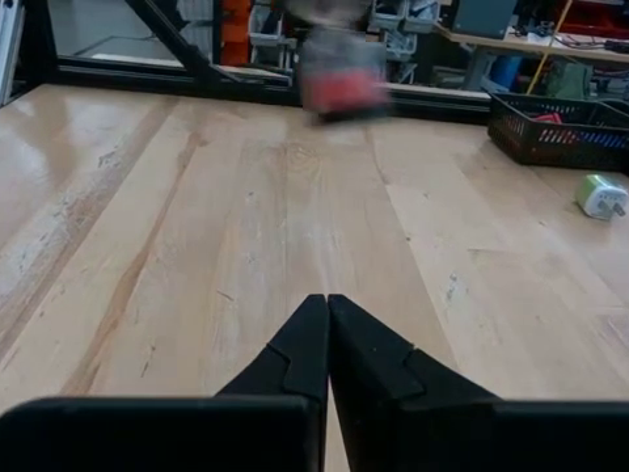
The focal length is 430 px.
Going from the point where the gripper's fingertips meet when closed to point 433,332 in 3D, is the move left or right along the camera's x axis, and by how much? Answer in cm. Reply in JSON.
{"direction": "right", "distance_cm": 6.7}

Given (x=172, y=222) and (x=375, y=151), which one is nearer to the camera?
(x=172, y=222)

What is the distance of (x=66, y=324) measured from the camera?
0.219 m

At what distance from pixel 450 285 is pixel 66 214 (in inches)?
11.06

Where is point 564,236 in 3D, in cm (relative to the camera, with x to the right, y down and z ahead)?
(21.1, 0.1, 37.3)

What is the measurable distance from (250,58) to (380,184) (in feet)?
7.441

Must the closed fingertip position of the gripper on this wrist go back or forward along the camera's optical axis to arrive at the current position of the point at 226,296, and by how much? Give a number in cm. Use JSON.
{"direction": "forward", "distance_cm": 14.5}

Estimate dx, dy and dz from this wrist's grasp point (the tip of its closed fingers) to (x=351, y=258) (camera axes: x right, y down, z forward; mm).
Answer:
(23, -3, 195)

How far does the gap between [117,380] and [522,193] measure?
1.312ft

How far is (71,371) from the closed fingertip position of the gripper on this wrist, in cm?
15.5

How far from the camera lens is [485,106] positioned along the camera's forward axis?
605 millimetres

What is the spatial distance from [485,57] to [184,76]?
215.6 cm

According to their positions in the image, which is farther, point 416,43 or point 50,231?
point 416,43

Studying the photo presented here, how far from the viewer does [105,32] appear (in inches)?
142.48

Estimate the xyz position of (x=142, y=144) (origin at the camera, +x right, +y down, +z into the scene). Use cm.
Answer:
(-17.4, -9.2, 41.7)

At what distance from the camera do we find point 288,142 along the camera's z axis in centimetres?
47.2

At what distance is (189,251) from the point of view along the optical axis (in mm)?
287

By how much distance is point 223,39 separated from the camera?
2370 mm

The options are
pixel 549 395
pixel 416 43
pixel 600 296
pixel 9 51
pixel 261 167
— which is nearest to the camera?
pixel 549 395

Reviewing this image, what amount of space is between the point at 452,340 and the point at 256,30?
2.476 meters

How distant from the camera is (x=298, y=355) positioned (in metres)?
0.071

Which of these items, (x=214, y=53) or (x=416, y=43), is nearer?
(x=416, y=43)

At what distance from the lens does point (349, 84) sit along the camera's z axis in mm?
251

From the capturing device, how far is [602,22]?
3.567 m

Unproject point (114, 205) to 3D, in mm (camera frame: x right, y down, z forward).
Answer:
(-156, -24, 320)

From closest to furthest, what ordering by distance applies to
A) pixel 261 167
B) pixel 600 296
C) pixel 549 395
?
pixel 549 395, pixel 600 296, pixel 261 167

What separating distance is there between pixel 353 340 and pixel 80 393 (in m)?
0.167
